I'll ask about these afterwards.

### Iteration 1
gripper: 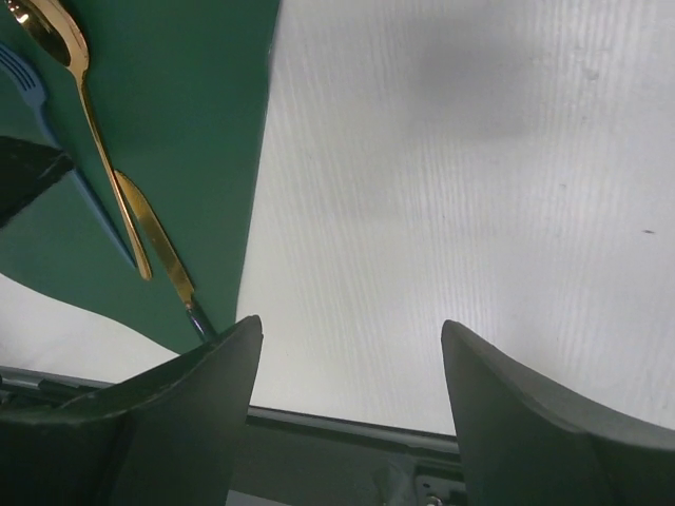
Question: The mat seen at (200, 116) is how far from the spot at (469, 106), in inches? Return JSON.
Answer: {"result_in": 6.1}

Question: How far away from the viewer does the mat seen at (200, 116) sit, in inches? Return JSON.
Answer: {"result_in": 9.8}

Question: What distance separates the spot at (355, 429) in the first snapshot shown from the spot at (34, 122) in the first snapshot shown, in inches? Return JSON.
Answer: {"result_in": 13.6}


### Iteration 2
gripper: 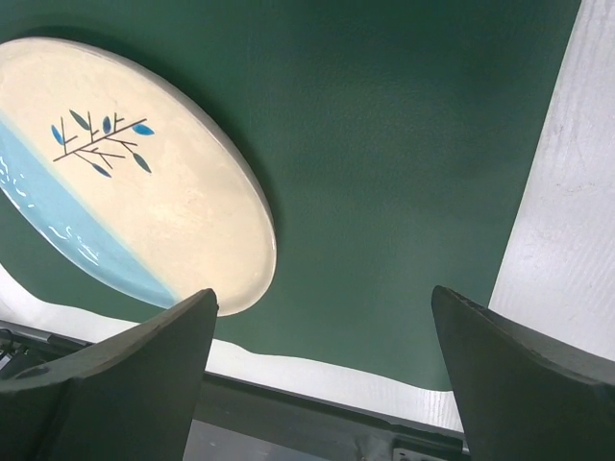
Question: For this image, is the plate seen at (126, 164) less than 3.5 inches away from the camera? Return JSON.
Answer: {"result": false}

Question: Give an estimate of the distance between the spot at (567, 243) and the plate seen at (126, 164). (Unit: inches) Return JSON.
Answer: {"result_in": 9.5}

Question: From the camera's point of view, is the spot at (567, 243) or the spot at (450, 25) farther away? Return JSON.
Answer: {"result": "spot at (567, 243)"}


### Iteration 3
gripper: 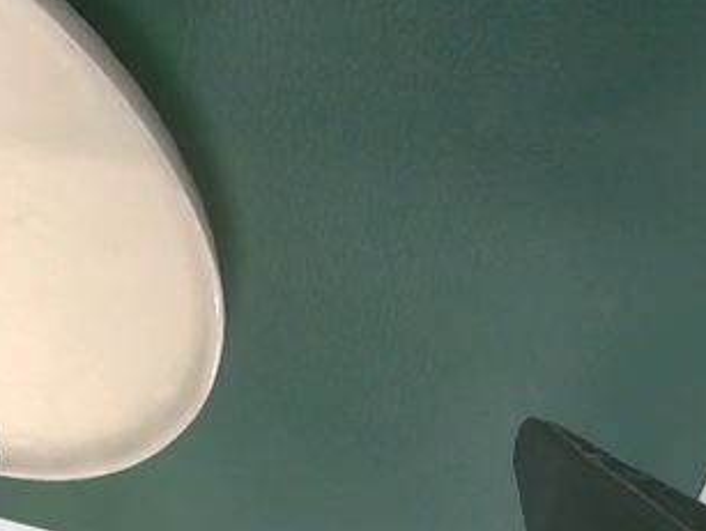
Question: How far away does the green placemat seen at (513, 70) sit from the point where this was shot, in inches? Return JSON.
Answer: {"result_in": 6.9}

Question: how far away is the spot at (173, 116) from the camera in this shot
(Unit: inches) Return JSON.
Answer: {"result_in": 7.6}


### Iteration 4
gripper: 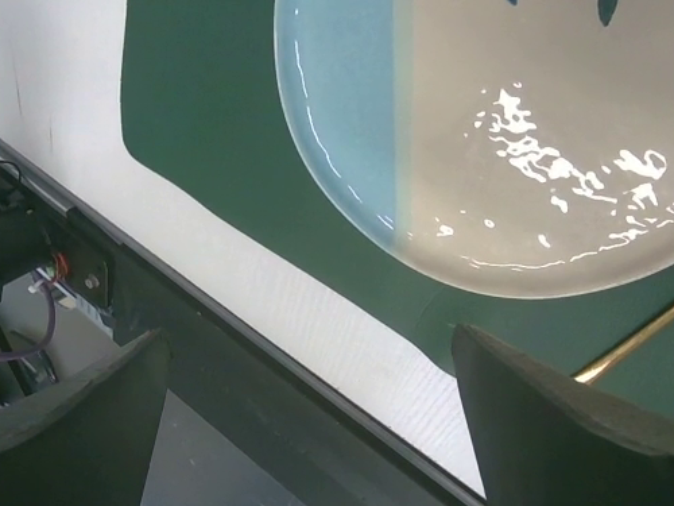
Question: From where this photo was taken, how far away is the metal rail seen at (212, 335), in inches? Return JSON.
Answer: {"result_in": 16.8}

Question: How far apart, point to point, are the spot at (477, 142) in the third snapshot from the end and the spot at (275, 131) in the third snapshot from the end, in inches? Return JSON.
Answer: {"result_in": 3.7}

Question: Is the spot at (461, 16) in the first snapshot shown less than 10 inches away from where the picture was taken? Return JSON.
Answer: {"result": true}

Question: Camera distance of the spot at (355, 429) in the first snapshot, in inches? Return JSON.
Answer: {"result_in": 14.1}

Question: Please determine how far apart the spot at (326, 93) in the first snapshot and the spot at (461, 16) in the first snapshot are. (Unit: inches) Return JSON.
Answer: {"result_in": 2.9}

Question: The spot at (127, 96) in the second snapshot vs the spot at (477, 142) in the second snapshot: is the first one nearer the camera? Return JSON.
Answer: {"result": false}

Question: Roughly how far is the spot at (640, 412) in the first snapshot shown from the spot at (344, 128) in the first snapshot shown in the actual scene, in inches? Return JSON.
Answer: {"result_in": 10.1}

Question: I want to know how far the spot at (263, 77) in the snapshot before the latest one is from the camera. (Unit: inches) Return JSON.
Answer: {"result_in": 7.2}

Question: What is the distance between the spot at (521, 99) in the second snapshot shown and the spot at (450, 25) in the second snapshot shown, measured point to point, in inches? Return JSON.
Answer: {"result_in": 1.6}

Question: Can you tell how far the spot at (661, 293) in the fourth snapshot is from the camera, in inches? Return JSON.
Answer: {"result_in": 9.0}

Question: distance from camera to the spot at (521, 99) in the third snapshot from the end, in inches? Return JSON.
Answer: {"result_in": 5.7}

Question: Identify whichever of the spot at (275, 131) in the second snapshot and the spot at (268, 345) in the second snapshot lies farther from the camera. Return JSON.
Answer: {"result": "spot at (268, 345) in the second snapshot"}

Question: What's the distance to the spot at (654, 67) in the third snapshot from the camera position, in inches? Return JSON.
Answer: {"result_in": 6.7}

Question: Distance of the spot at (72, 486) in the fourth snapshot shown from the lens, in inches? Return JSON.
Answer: {"result_in": 3.4}

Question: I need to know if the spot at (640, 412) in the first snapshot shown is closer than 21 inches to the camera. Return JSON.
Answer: {"result": true}

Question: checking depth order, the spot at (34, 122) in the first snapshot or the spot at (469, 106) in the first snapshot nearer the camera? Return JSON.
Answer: {"result": "spot at (469, 106) in the first snapshot"}

